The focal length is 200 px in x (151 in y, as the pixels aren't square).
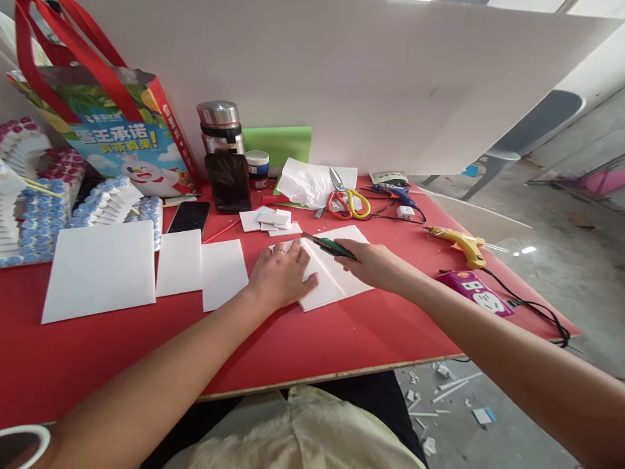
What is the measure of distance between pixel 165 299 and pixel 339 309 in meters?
0.28

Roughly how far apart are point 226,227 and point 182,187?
16.8 cm

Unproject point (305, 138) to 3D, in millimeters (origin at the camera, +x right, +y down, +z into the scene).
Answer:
(-17, -271, 434)

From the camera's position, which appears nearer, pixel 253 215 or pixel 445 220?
pixel 253 215

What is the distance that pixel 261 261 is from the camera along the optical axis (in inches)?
12.43

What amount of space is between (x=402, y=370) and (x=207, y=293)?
1026mm

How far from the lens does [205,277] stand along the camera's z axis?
0.33 metres

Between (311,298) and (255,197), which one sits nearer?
(311,298)

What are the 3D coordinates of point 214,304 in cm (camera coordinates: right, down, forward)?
(-15.7, 14.8, 30.1)

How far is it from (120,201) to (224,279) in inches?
10.96

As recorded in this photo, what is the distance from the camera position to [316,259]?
0.39 meters

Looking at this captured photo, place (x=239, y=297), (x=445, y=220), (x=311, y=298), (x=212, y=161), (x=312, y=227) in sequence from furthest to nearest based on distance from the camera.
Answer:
(x=212, y=161), (x=445, y=220), (x=312, y=227), (x=311, y=298), (x=239, y=297)

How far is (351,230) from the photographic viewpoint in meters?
0.47

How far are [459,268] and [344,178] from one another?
0.37 metres

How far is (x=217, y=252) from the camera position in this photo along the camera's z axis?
368 millimetres

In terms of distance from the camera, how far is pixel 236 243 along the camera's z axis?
1.290 feet

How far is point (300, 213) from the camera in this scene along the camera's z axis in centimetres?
49.1

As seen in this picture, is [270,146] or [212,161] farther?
[212,161]

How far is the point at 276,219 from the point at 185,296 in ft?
0.84

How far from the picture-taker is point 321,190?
0.51m

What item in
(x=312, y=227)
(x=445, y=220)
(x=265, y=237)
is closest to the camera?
(x=265, y=237)

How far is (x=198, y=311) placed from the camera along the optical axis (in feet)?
0.94

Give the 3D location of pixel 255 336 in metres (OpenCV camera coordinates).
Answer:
(-0.084, 0.197, 0.285)
